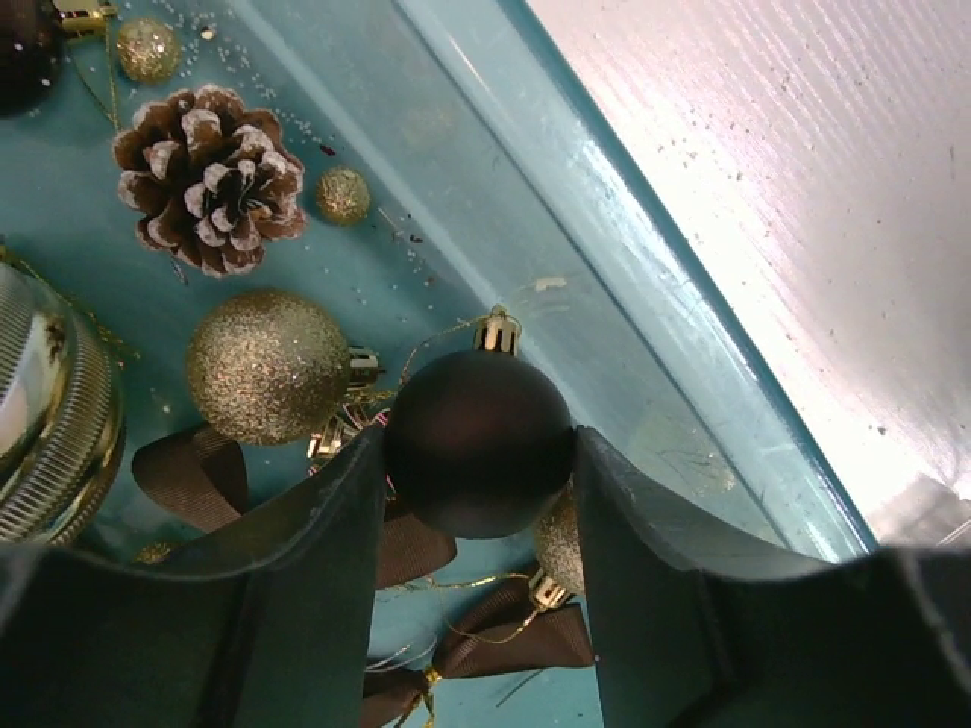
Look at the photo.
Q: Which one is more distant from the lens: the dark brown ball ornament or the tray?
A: the tray
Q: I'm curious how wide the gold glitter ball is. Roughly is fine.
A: 37mm
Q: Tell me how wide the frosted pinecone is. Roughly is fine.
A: 33mm
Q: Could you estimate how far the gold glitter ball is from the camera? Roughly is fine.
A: 134mm
